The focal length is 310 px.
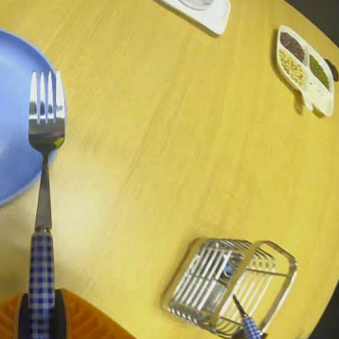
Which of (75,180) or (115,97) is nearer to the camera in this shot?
(75,180)

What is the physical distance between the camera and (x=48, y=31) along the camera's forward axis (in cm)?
31.2

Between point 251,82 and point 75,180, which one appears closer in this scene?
point 75,180

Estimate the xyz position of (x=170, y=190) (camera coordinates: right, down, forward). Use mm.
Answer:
(1, 26, 341)

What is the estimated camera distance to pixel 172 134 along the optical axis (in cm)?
35.4

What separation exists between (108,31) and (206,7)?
182 millimetres

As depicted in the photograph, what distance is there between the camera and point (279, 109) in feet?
1.462

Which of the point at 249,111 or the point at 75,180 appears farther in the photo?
the point at 249,111

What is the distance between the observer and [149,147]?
339mm

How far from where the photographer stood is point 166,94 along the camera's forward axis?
0.363 meters

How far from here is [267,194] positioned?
404 mm

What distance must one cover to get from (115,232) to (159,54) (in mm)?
250

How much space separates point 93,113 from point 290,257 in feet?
0.872

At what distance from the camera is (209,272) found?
0.289m

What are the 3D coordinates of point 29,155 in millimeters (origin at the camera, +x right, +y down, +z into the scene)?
(-126, -16, 261)

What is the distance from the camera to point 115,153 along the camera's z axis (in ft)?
1.049

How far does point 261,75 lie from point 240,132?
128 millimetres
